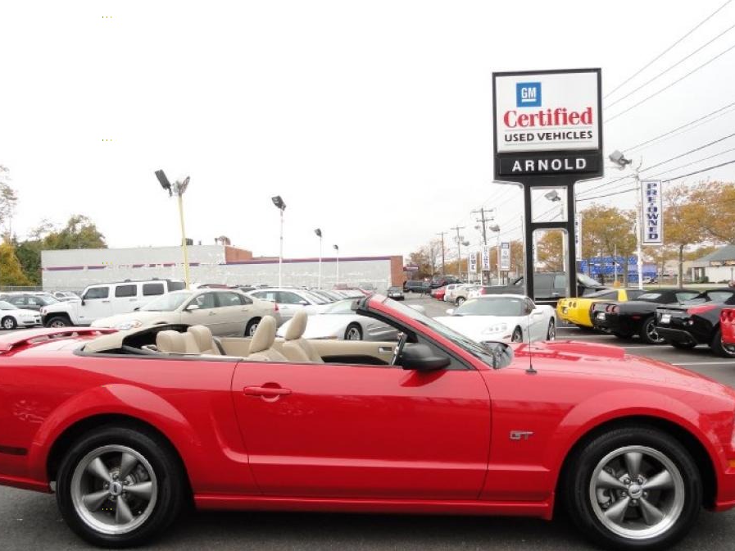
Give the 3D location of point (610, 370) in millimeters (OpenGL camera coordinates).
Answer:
(1396, -547, -3358)

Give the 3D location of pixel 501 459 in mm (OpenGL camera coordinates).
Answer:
(715, -981, -3084)

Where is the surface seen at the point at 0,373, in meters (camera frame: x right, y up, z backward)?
(-2.19, -0.58, -3.41)

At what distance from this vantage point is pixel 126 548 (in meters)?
3.21

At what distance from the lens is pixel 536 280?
24.6m

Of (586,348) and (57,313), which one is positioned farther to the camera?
(57,313)

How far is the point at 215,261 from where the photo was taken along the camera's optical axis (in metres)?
68.5

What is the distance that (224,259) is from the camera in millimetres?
69176

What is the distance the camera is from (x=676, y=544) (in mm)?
3151

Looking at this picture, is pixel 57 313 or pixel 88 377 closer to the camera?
pixel 88 377

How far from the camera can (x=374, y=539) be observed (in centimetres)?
332

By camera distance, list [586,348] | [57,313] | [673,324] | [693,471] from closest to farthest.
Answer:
[693,471] → [586,348] → [673,324] → [57,313]

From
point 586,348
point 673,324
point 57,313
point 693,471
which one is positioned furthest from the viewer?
point 57,313

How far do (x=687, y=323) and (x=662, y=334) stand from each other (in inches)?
25.2

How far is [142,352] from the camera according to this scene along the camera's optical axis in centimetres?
355

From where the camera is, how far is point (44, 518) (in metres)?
3.71

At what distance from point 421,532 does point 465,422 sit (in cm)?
82

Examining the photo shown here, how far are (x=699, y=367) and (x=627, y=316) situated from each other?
425 cm

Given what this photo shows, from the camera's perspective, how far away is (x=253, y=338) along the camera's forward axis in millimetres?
3879

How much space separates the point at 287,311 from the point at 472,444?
17.8m

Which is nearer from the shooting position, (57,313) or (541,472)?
(541,472)

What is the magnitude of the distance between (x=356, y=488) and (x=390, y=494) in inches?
7.5

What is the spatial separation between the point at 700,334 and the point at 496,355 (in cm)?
972
